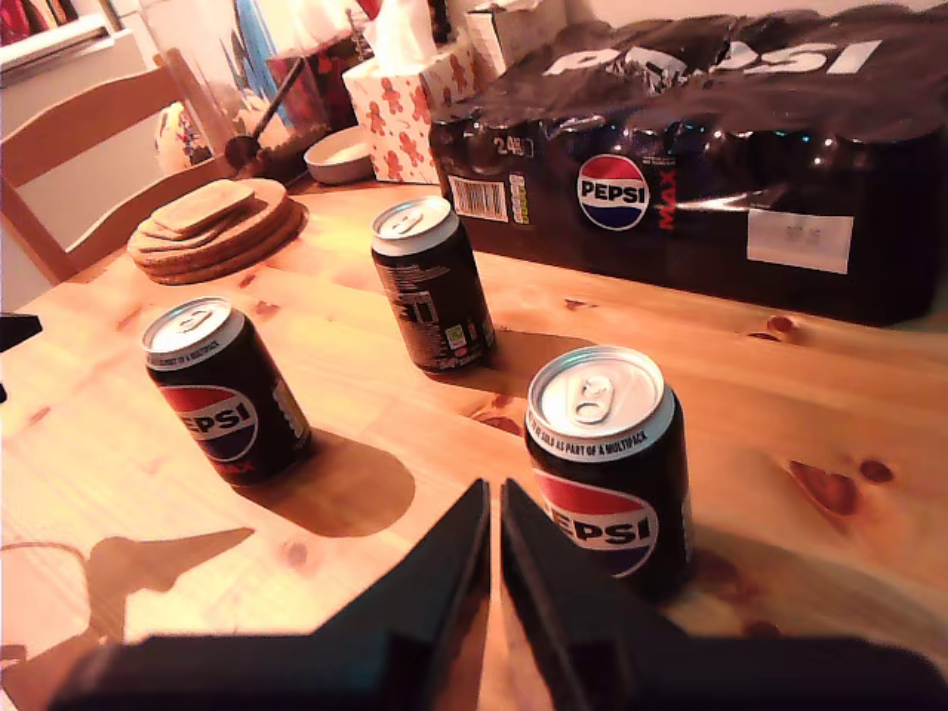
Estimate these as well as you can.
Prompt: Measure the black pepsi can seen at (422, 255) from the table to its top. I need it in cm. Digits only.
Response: 11.4

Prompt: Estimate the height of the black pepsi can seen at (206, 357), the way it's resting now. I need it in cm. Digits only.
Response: 11.4

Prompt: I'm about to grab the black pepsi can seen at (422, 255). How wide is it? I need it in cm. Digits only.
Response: 6.1

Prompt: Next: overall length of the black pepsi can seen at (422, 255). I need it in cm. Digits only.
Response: 11.8

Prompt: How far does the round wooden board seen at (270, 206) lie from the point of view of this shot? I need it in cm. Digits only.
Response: 73.0

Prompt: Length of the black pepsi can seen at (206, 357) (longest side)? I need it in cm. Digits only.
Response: 12.1

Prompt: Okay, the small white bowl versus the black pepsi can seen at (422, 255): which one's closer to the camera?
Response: black pepsi can

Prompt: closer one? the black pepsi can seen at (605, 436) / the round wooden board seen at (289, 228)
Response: black pepsi can

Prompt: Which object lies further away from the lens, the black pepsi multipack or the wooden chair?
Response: wooden chair

